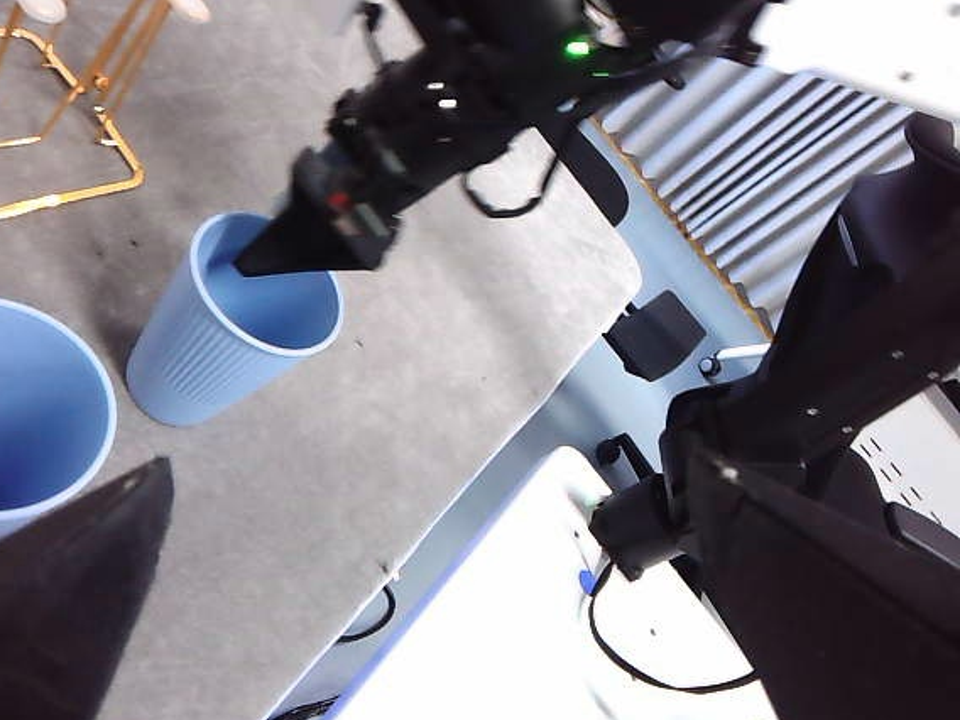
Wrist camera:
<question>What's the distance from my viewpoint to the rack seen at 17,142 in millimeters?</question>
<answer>Its depth is about 457 mm.</answer>
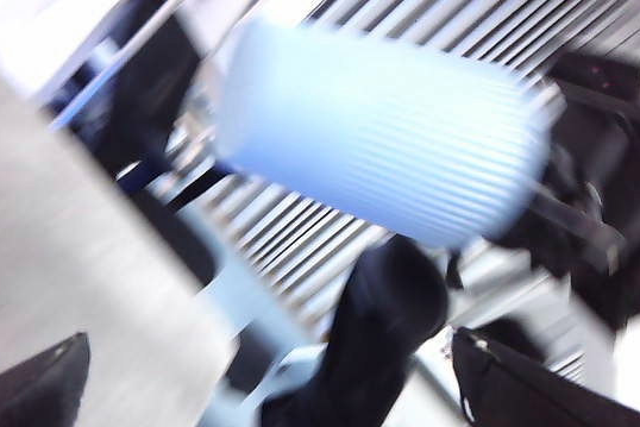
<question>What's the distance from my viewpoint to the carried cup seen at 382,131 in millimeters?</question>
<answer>Its depth is about 205 mm.</answer>
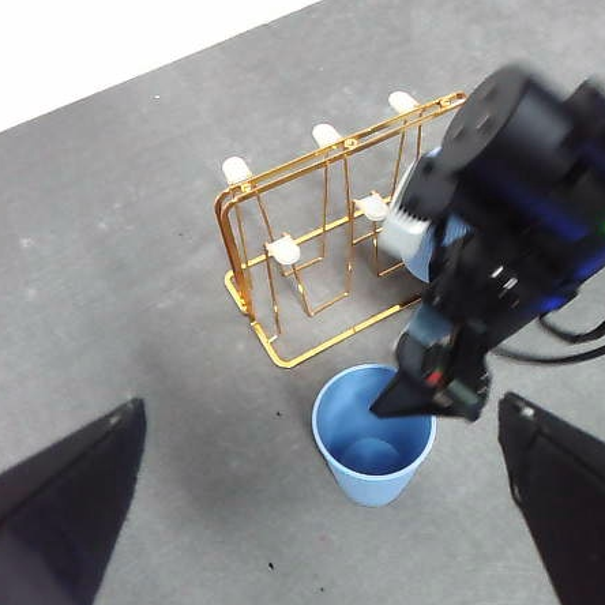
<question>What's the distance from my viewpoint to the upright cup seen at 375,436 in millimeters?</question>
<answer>Its depth is about 514 mm.</answer>
